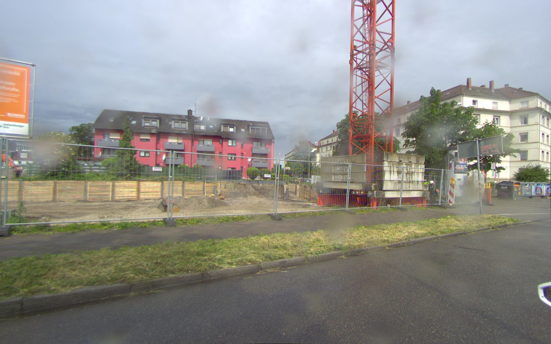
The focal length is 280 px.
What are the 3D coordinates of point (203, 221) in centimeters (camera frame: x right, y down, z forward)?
(-221, 136, 848)

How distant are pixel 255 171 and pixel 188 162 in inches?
596

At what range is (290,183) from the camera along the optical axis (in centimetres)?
5257

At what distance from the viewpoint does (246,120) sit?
6438 cm

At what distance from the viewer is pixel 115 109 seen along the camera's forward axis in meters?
56.4

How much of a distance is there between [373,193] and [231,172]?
34.9 meters

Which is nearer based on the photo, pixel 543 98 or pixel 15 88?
pixel 15 88

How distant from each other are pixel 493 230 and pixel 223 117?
196 feet

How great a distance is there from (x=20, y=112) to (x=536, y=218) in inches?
724

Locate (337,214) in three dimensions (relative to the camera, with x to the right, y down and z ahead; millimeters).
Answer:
(2182, 1437, 10373)

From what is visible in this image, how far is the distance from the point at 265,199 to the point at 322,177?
807 inches

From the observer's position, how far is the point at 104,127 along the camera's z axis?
170ft

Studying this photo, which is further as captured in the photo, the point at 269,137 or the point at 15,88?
the point at 269,137

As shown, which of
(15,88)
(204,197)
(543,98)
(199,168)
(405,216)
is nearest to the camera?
(15,88)

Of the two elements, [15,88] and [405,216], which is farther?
[405,216]

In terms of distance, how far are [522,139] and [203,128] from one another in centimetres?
5882

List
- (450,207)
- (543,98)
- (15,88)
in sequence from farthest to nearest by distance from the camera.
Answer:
(543,98) > (450,207) > (15,88)

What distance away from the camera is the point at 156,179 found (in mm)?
39742

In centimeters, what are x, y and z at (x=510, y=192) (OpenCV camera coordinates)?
(2391, 181, 2900)

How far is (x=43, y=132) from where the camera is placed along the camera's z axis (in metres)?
34.9

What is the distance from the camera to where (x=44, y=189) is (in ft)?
109

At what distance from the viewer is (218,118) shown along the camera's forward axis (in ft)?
206

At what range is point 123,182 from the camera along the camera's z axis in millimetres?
37641
